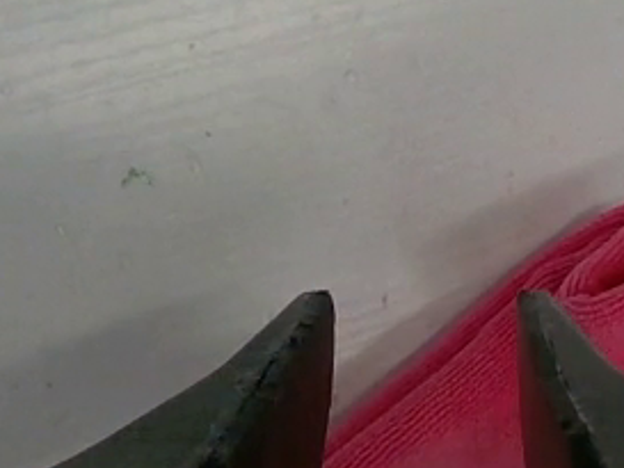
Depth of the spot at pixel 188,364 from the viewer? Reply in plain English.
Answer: That's 208 mm.
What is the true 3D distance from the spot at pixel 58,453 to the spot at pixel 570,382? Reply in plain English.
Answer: Approximately 134 mm.
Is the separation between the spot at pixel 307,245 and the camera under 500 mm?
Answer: yep
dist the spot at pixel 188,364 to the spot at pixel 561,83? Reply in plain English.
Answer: Looks like 117 mm.
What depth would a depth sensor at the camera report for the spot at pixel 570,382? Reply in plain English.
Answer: The spot at pixel 570,382 sits about 100 mm away.
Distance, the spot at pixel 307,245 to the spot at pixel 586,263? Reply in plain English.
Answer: 72 mm or so.
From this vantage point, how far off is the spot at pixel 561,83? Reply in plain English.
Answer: Approximately 230 mm.
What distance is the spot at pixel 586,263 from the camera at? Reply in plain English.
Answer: It's roughly 224 mm from the lens.
